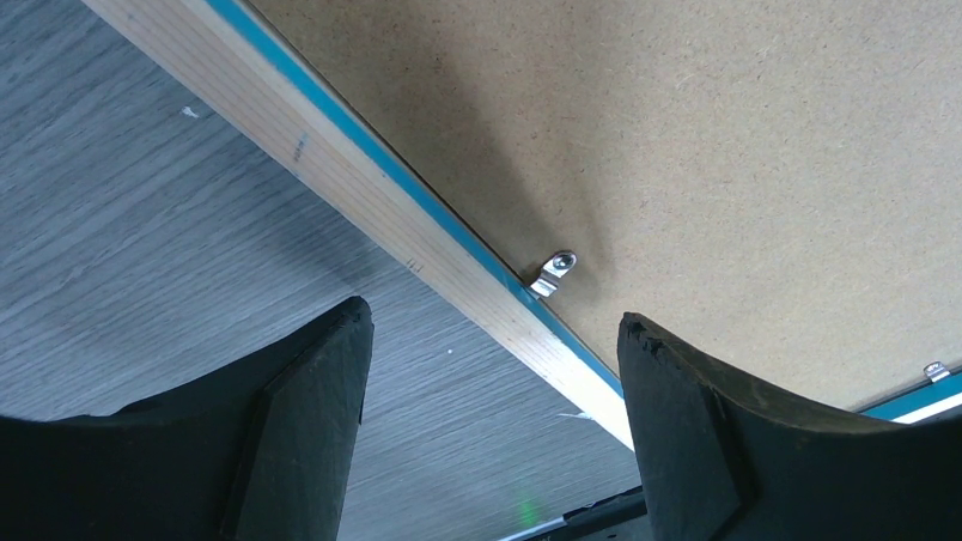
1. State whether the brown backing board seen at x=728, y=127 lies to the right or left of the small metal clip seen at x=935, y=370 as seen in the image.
Left
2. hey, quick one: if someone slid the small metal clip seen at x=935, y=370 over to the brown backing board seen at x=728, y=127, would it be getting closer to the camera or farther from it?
Closer
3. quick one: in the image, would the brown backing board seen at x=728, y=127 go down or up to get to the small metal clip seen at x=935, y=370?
Down
